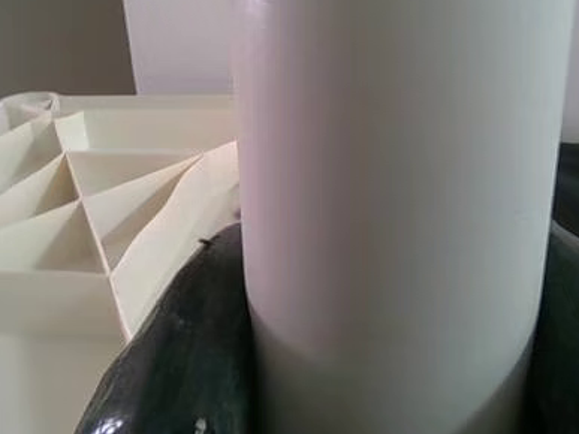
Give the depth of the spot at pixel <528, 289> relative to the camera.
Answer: 6.3 centimetres
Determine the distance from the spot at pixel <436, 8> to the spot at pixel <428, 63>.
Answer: 0.5 centimetres
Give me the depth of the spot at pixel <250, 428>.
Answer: 6.9 centimetres
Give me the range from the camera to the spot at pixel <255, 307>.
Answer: 6.8 centimetres
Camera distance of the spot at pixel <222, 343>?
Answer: 6.4 centimetres
